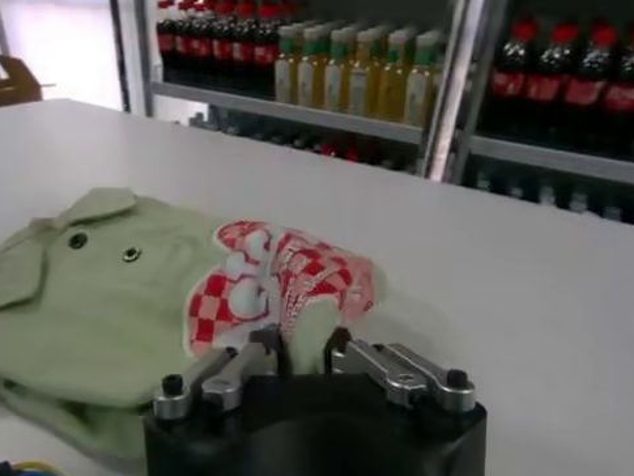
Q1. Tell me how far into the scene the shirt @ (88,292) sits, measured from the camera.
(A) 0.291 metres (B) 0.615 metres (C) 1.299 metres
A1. (A) 0.291 metres

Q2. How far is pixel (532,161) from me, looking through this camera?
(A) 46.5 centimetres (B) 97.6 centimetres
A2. (B) 97.6 centimetres

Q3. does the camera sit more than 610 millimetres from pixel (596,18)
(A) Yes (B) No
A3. (A) Yes

